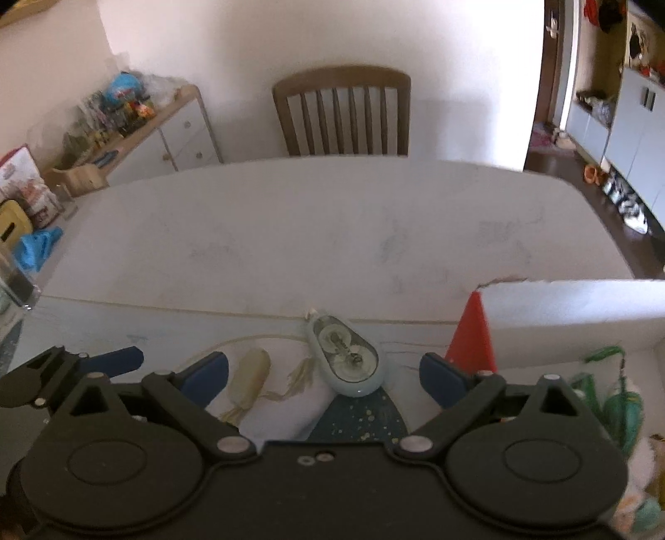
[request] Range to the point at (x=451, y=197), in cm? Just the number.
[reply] 37.4
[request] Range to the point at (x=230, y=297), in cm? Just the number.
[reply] 31.7
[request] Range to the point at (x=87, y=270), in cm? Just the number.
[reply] 39.2
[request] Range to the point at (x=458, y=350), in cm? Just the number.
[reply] 17.7
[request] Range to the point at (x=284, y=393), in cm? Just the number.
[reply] 24.3
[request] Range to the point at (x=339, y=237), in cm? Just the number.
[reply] 35.2
